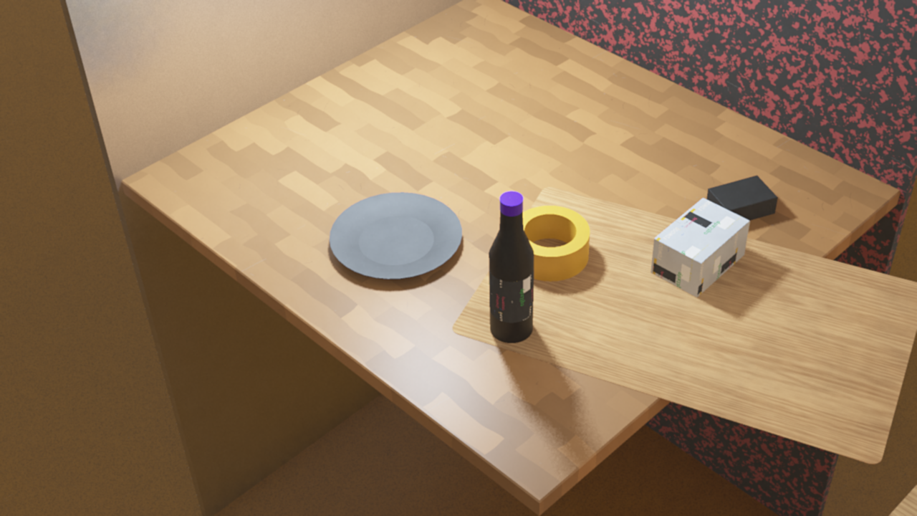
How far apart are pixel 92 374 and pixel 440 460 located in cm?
87.2

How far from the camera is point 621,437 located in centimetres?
156.5

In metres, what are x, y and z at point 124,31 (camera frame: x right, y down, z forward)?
(-0.505, -0.341, 1.847)

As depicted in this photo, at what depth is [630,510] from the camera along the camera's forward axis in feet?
8.38

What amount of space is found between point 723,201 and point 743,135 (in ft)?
0.75

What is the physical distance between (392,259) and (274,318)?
67.4 centimetres

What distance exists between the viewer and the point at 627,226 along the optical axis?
1854 mm

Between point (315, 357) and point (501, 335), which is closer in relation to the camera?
point (501, 335)

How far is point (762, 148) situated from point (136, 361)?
1624 mm

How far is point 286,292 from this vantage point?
69.57 inches

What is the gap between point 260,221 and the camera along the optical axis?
1.89 m

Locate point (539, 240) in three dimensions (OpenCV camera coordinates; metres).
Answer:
(0.121, -0.026, 1.836)

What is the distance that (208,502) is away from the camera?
2.54 m

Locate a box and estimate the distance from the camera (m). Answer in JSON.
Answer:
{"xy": [745, 198], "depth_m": 1.846}

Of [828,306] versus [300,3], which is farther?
[300,3]

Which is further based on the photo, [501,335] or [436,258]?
[436,258]

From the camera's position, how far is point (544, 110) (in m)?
2.09

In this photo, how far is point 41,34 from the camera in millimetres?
4054
